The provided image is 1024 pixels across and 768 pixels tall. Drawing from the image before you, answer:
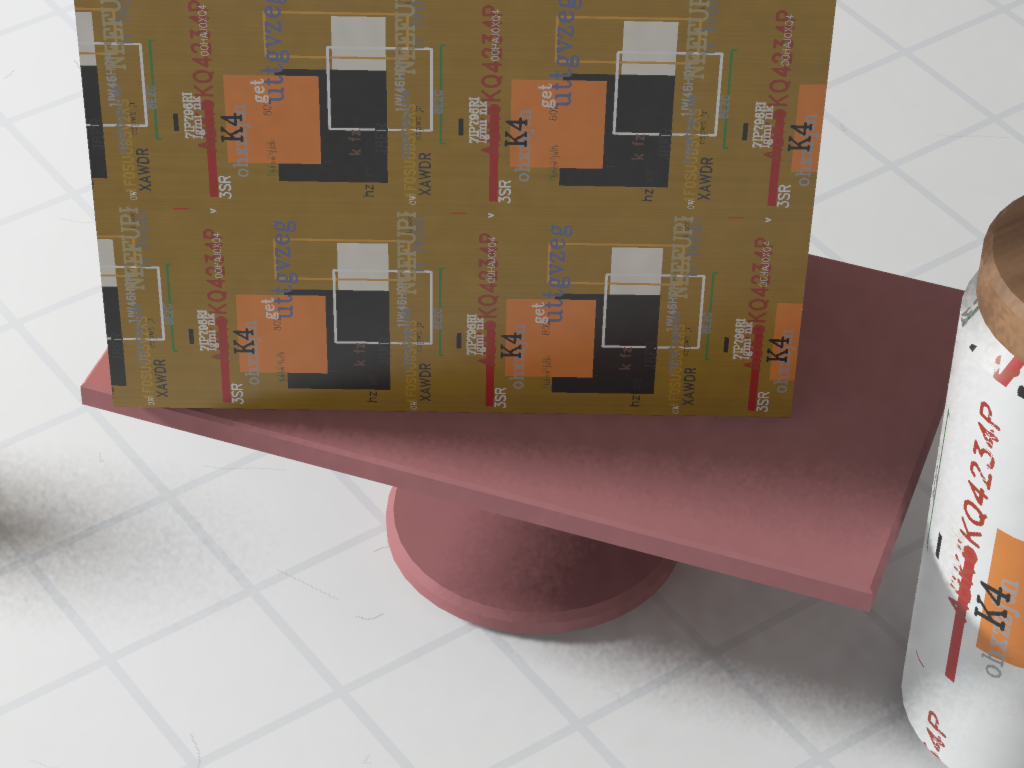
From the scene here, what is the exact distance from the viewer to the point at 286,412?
0.737 m

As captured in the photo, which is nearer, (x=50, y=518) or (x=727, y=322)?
(x=727, y=322)

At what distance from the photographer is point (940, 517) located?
70.3cm

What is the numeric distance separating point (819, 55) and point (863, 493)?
115mm

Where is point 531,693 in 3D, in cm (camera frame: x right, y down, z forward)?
(0.5, 7.9, 76.3)

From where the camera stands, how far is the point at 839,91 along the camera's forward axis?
0.957m

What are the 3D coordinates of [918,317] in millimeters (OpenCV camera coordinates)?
(105, -17, 768)

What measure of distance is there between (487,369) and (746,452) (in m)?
0.067

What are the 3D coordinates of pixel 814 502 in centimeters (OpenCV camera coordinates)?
(7.3, 2.9, 71.7)

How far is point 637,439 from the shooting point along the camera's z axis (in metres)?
0.732

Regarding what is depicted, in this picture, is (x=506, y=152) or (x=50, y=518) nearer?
(x=506, y=152)

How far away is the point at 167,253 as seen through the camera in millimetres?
703

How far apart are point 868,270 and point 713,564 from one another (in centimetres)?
11.4

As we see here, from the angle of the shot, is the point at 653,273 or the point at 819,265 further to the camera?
the point at 819,265

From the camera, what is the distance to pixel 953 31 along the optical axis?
0.982 metres

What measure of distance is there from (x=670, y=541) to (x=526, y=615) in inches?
3.03

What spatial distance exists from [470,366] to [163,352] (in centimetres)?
7.5

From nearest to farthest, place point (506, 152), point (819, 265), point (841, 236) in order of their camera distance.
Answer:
point (506, 152)
point (819, 265)
point (841, 236)

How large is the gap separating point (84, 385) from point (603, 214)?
14.3 centimetres

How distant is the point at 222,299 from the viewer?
2.338ft

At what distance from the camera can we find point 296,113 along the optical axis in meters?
0.675

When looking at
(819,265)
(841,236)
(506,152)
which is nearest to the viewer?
(506,152)

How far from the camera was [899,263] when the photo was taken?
2.930 ft
